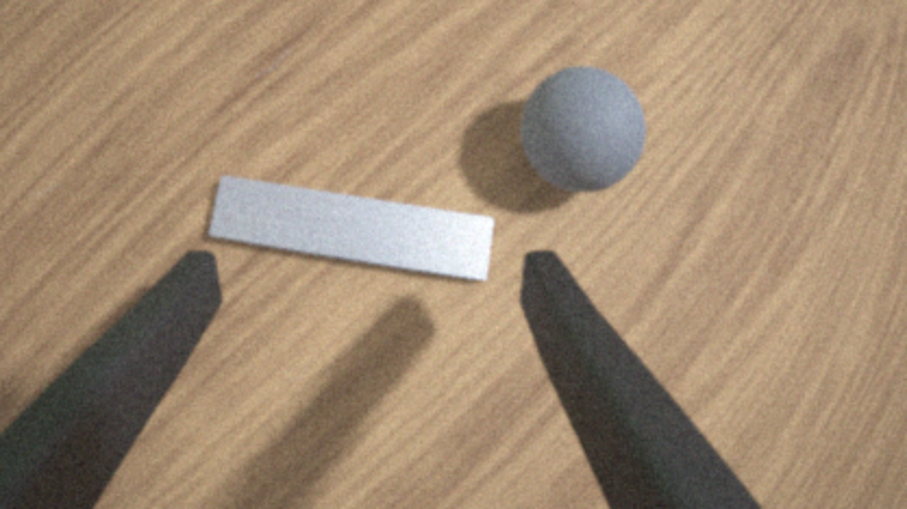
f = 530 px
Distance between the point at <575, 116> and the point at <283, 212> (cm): 9.0
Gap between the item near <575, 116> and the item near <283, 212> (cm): 2.0
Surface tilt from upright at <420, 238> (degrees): 90
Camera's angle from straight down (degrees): 12
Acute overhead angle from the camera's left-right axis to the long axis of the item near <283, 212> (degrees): 8
